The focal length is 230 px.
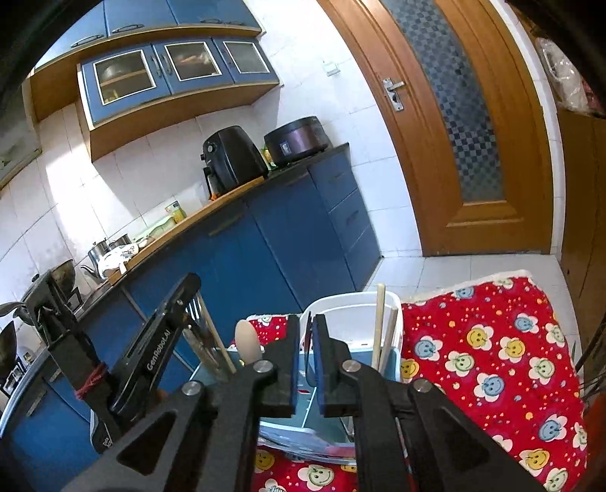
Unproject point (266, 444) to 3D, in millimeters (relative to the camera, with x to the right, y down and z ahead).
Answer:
(-43, 212, 209)

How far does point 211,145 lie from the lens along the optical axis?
0.849 metres

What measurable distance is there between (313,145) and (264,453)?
3.840 feet

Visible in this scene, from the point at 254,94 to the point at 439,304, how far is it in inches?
57.96

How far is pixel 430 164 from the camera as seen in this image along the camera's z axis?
973 mm

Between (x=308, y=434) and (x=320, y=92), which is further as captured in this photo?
(x=320, y=92)

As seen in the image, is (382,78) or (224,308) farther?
(382,78)

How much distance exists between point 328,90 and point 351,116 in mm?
206

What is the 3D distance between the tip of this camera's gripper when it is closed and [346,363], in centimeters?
5.2

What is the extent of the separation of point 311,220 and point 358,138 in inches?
23.29

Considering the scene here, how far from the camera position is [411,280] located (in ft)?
4.003

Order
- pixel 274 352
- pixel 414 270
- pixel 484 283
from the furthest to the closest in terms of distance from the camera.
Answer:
pixel 414 270, pixel 484 283, pixel 274 352

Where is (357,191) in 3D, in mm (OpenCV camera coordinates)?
(313, -418, 1294)

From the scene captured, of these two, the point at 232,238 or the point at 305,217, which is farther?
the point at 305,217

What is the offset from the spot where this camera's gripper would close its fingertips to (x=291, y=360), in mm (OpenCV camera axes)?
(-6, 2, -42)

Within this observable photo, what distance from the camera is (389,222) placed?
1.353m

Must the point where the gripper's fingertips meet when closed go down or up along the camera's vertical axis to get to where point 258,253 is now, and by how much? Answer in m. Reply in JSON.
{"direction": "up", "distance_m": 0.070}

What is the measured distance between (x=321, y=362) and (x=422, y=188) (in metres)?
1.248

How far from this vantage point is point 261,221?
0.784m

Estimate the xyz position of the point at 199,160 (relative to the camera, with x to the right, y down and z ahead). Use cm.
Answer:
(-56.9, -55.9, 108.5)

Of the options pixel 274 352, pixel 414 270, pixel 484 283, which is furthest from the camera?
pixel 414 270

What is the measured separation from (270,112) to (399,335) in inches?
61.14

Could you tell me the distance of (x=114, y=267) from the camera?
0.414 metres

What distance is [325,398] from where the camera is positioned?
67mm

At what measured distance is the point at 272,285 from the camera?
0.820 metres

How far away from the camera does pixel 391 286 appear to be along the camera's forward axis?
1.268 meters

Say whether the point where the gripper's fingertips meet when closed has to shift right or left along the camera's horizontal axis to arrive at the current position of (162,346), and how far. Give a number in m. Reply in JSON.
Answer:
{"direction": "left", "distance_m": 0.092}
